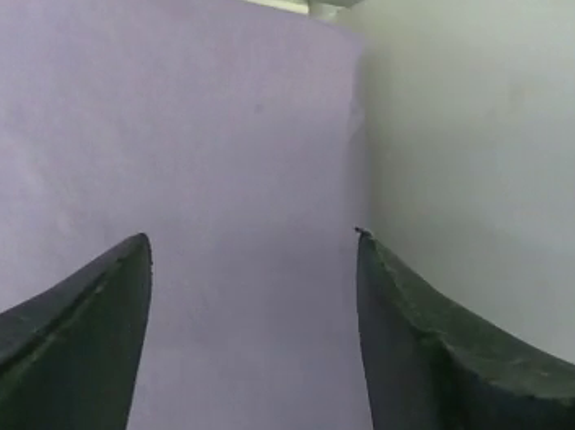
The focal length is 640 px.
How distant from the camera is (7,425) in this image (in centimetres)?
7.3

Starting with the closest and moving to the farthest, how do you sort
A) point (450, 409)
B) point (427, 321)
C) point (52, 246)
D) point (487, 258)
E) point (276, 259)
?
point (450, 409), point (427, 321), point (52, 246), point (487, 258), point (276, 259)

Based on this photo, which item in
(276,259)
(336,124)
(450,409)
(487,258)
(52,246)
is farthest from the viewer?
(336,124)

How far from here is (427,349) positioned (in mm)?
85

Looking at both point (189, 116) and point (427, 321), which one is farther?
point (189, 116)

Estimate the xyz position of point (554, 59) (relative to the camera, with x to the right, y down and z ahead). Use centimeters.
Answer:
(8.4, -4.9, 20.0)

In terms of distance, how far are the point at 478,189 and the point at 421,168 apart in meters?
0.033

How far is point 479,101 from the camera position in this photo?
0.754ft

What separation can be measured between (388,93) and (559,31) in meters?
0.090

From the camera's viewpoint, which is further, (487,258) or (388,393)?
(487,258)

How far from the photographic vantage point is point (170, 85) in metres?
0.228

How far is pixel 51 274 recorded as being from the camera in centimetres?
19.9

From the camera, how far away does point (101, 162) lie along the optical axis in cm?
21.2

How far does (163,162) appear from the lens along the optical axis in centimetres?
22.5

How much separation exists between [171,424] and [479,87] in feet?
0.527

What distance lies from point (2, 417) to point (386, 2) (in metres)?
0.250

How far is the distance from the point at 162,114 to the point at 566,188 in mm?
136

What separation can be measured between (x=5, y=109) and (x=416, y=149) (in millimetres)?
155

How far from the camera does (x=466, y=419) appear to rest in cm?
6.5

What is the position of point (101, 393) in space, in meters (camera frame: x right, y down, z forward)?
(-0.032, 0.030, 0.110)

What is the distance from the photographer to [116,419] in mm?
121

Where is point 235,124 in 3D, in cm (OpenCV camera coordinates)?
(-2.0, -3.5, 24.4)
